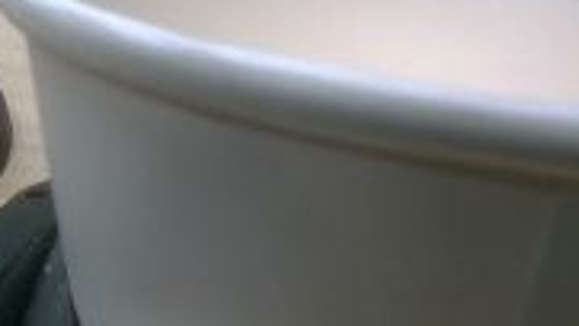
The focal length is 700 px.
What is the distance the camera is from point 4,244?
7.6 cm

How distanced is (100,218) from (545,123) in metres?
0.033

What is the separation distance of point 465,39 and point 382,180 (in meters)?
0.067

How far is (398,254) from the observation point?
0.142ft

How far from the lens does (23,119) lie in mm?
251

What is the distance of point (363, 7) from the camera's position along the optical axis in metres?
0.099

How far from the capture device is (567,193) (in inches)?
1.57

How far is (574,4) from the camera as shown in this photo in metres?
0.096

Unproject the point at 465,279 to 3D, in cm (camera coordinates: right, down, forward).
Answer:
(1.1, 0.7, 4.4)

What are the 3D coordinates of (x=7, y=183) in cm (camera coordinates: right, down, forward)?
(-8.7, 0.6, 22.1)

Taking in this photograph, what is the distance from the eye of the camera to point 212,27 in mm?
92

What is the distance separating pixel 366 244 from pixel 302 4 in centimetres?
6.0

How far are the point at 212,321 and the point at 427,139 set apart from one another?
0.88 inches

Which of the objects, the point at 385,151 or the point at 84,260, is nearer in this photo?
the point at 385,151

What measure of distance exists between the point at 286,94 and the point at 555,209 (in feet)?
0.057

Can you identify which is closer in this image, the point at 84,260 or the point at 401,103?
the point at 401,103

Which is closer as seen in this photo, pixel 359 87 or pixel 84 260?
pixel 359 87

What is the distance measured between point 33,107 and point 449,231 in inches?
9.48

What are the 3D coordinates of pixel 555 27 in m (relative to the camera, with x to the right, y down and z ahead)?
(0.038, -0.020, 0.098)

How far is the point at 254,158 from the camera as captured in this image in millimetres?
43

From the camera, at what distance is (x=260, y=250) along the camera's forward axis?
0.151 feet
